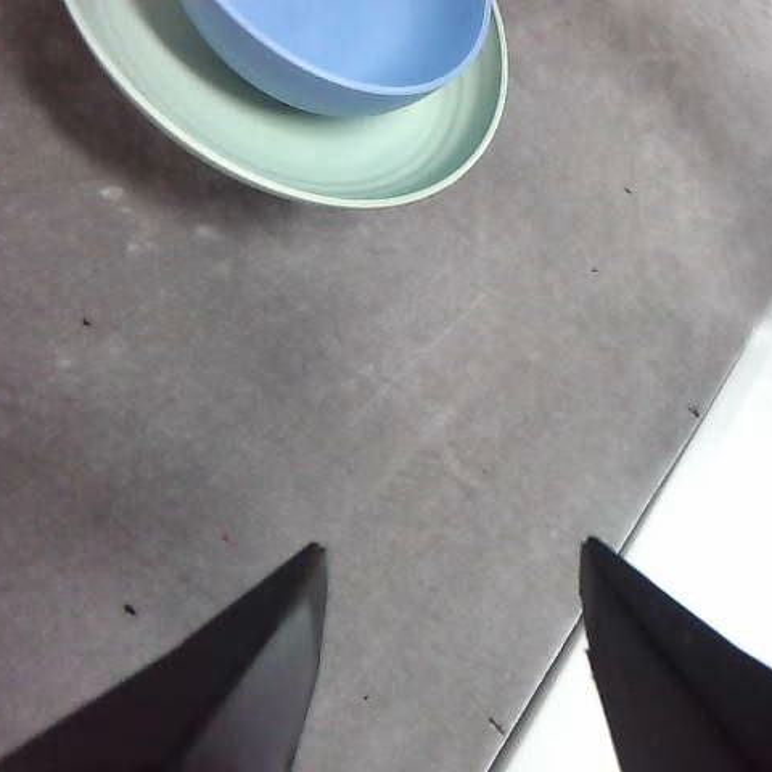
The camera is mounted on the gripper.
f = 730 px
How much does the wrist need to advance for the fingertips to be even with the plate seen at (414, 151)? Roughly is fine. 30 cm
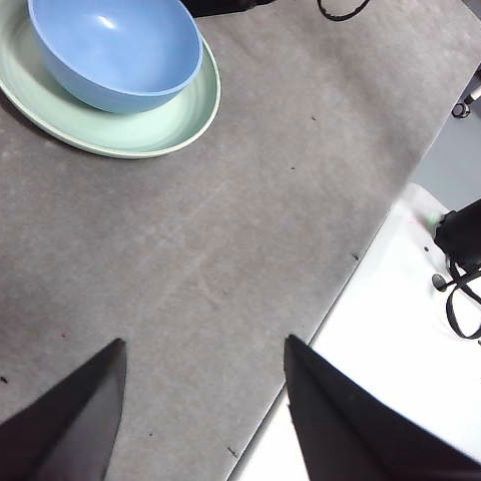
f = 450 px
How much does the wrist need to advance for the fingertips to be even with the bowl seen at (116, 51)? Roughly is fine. 35 cm
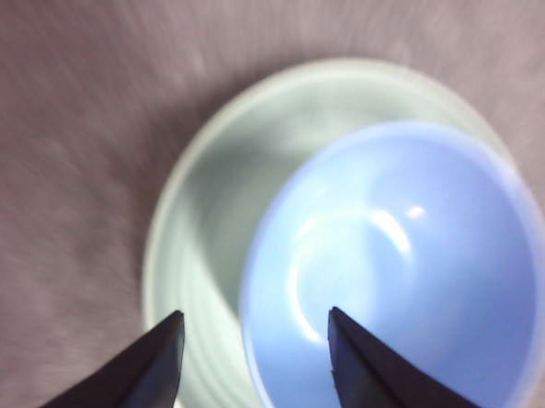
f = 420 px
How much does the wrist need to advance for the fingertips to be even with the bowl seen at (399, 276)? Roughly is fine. 10 cm
